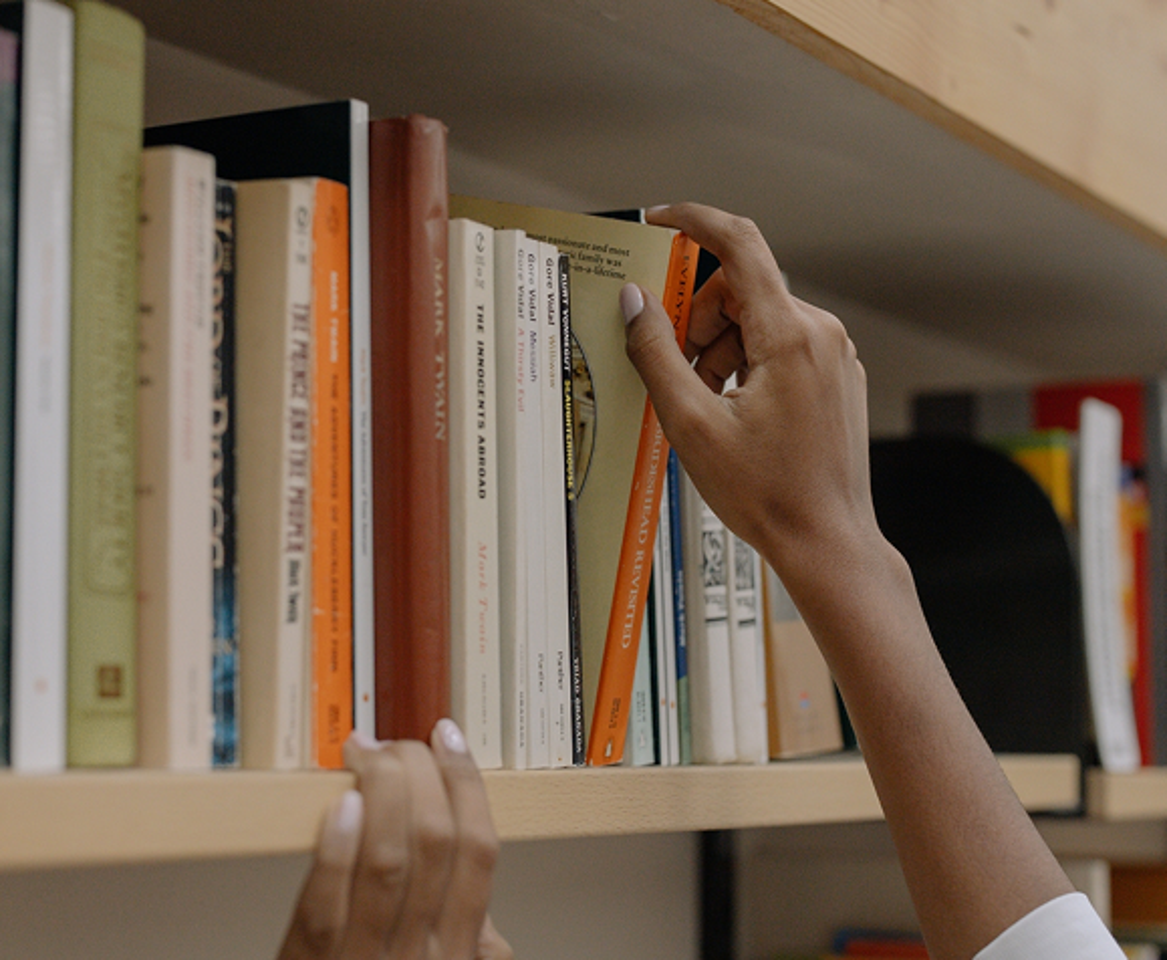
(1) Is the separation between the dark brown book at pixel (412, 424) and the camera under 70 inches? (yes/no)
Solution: yes
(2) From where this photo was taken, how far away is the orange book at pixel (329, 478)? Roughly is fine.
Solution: Maybe 27 inches.
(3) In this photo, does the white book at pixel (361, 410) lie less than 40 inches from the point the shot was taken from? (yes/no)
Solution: yes
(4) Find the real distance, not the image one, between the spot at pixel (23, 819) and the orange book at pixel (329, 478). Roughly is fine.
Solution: Best guess: 6 inches.
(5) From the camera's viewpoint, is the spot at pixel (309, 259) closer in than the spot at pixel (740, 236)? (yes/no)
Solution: yes
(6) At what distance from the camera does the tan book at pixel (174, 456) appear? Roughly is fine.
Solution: Around 25 inches.
